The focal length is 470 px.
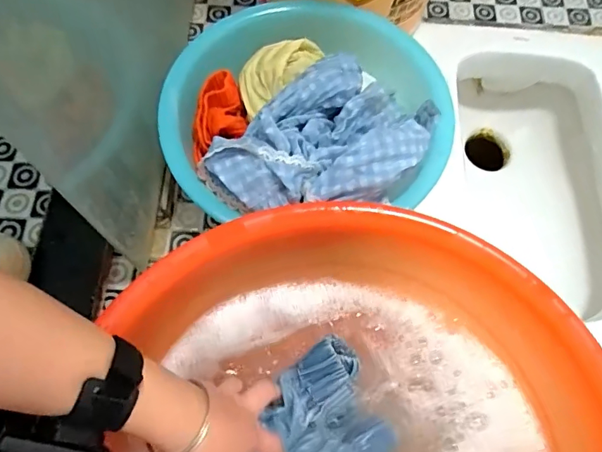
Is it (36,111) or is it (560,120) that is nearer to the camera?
(36,111)

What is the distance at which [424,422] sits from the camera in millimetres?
450

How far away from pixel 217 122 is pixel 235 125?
0.021m

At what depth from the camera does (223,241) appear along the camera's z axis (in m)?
0.413

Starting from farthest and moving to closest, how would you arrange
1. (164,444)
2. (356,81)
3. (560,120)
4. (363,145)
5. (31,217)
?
1. (560,120)
2. (31,217)
3. (356,81)
4. (363,145)
5. (164,444)

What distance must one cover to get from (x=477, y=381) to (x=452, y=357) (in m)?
0.032

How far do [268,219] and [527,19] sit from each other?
1.971 ft

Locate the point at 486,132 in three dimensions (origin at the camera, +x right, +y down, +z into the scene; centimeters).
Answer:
(33.3, -16.8, 83.3)

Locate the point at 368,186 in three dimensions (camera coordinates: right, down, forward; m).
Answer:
(0.061, -0.036, 0.423)

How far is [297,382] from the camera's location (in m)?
0.457

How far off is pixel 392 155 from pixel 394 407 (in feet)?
0.793

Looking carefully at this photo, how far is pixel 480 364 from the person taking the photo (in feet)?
1.522

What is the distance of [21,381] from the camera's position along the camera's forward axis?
0.269 m

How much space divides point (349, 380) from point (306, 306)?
3.43 inches

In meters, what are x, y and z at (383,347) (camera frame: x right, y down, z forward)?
(0.085, 0.125, 0.475)

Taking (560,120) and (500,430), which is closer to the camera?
(500,430)

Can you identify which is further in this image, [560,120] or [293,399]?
[560,120]

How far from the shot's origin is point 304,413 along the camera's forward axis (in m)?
0.442

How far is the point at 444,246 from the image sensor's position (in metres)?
0.426

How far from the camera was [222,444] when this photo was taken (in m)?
0.369

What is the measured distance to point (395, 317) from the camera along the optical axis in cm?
49.9

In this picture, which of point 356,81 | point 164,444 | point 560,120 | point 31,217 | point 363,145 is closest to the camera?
point 164,444

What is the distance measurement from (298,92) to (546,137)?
1.805 ft
